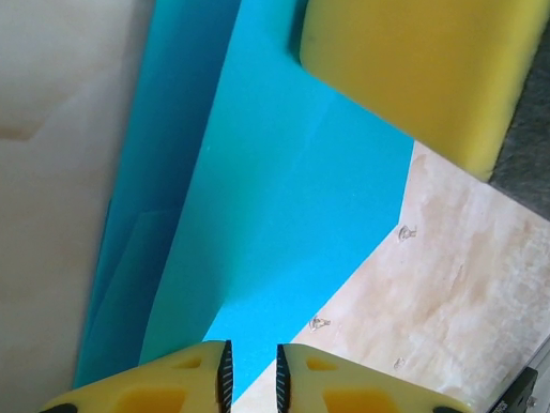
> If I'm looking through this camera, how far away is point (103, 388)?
0.068 metres
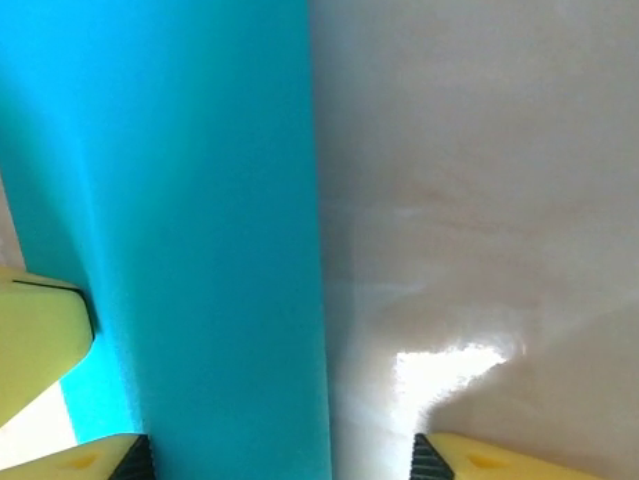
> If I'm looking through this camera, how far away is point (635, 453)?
0.078 metres
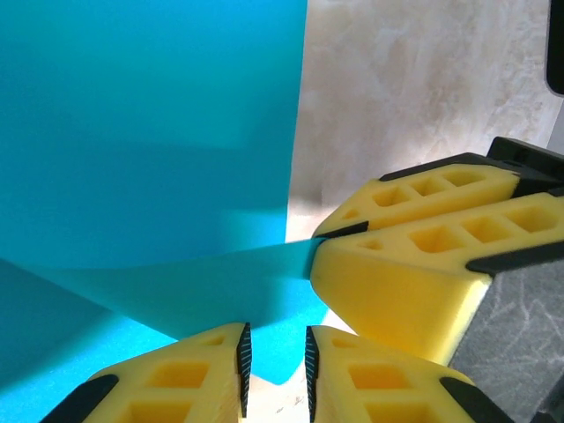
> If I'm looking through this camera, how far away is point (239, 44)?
0.096 metres
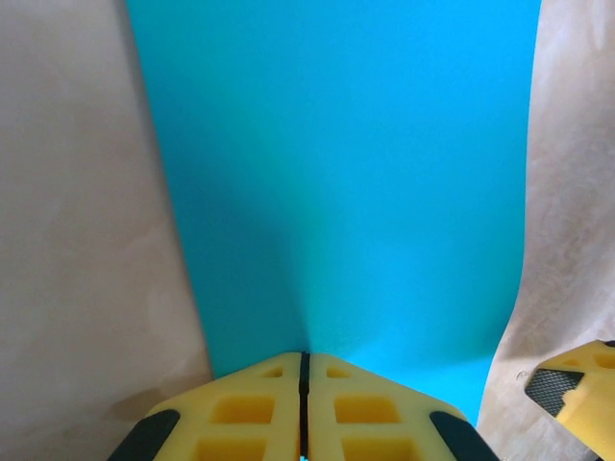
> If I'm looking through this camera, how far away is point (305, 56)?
0.066 metres
